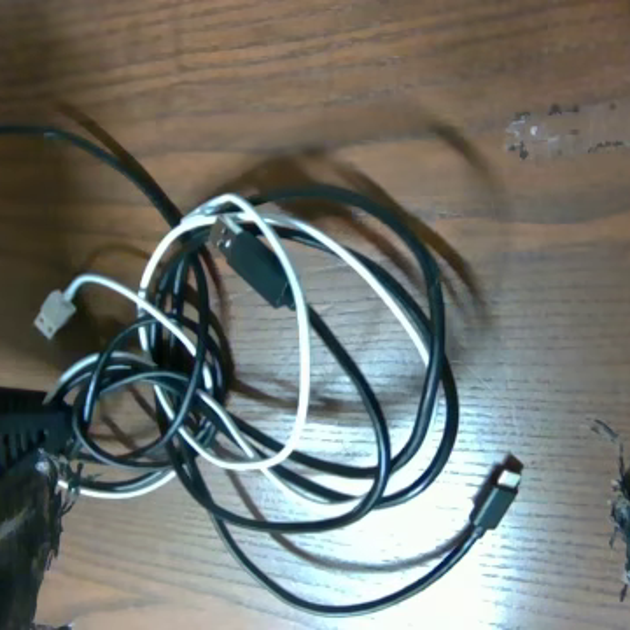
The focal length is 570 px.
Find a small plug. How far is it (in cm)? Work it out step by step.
Pixel: (501, 489)
Endpoints: (478, 528), (512, 471)
Apparent size = √((512 - 478)² + (528 - 471)²) = 66 px
Real size ≈ 2.8 cm
Distance = focal length × real size / apparent size = 570 × 2.8 / 66 = 24.2 cm
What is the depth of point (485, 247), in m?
0.209
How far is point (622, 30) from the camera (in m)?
0.180
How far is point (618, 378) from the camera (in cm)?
20.5
